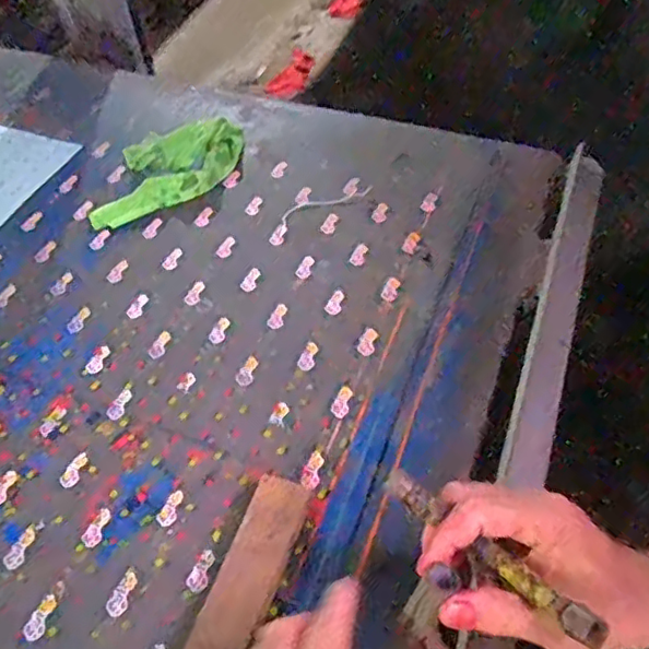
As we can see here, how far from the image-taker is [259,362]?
2.119 ft

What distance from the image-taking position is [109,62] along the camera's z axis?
1.055 meters

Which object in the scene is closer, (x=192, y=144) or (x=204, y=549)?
(x=204, y=549)

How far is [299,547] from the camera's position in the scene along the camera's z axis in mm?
519

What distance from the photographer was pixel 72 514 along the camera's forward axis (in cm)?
55.2

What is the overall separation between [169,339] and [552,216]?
462 millimetres

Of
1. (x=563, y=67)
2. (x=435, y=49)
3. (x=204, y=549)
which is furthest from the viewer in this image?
(x=435, y=49)

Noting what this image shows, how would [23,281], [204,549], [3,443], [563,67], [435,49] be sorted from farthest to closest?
1. [435,49]
2. [563,67]
3. [23,281]
4. [3,443]
5. [204,549]

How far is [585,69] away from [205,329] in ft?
4.348

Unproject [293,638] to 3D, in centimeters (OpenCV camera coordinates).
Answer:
(-1.9, 18.8, 38.3)

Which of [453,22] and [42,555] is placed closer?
[42,555]

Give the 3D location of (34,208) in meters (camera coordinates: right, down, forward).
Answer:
(-0.368, -0.148, 0.813)

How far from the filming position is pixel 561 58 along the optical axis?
1.589 metres

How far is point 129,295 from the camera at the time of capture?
27.95 inches

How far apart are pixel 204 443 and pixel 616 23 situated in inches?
56.26

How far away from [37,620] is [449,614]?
335 millimetres

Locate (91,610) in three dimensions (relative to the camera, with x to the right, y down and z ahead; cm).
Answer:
(-18.3, 22.5, 50.4)

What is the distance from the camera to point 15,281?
72.5cm

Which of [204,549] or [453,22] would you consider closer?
[204,549]

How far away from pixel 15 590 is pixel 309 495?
24.7 centimetres

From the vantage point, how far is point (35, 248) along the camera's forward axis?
0.760 metres

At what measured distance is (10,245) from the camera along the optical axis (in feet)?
2.507

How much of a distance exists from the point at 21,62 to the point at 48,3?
4.33 inches
